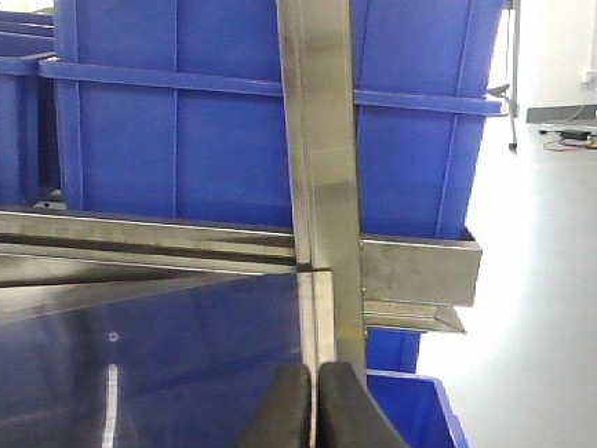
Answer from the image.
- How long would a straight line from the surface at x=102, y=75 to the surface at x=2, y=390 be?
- The 3D distance between the surface at x=102, y=75 and the surface at x=2, y=390 comes to 332 mm.
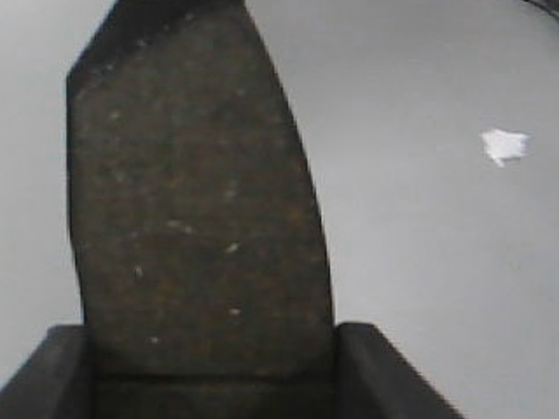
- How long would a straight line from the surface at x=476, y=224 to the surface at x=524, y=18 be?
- The 3D distance between the surface at x=476, y=224 and the surface at x=524, y=18 comes to 823 mm.
